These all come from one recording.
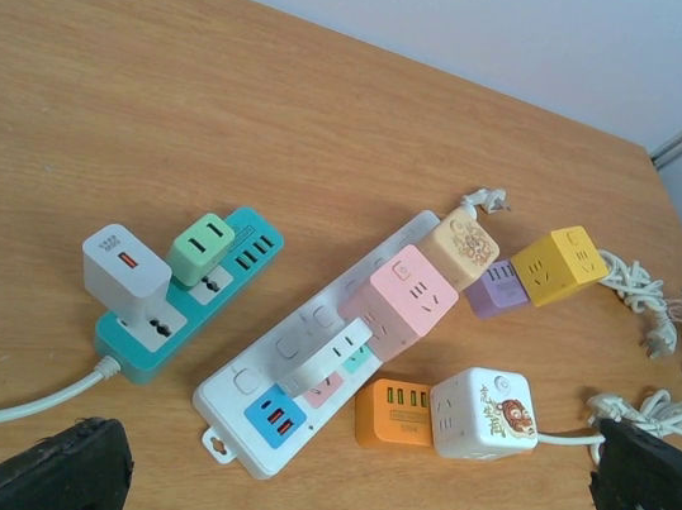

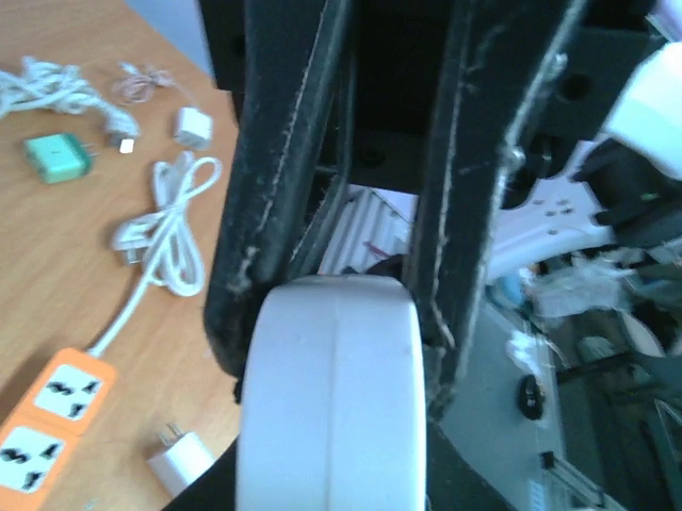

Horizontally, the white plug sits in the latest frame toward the left.
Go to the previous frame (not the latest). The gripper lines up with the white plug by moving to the left.
